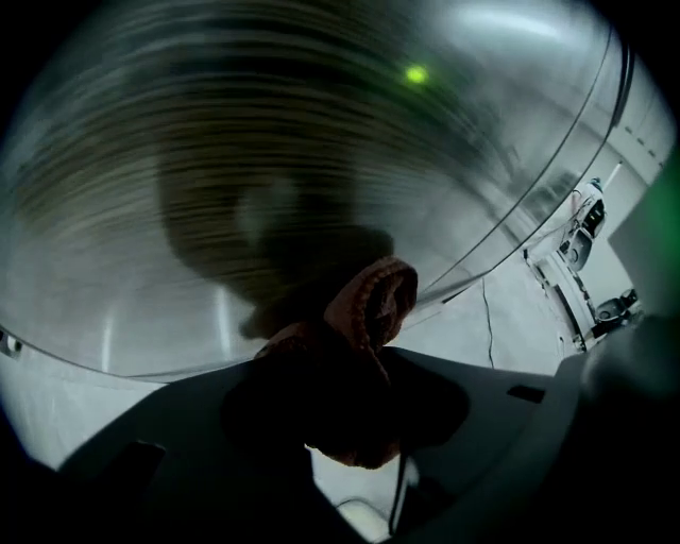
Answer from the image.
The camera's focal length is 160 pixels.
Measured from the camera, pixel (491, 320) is 22 inches away.
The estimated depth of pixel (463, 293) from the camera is 24 inches.
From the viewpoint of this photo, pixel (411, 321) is 18 inches away.
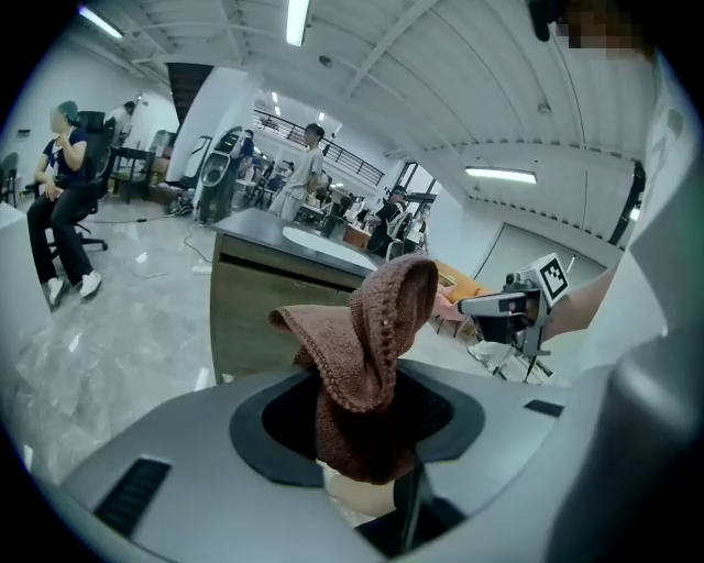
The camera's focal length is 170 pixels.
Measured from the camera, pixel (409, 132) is 94 inches away.
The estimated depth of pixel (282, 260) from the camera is 17 inches.
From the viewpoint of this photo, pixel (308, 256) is 19 inches away.
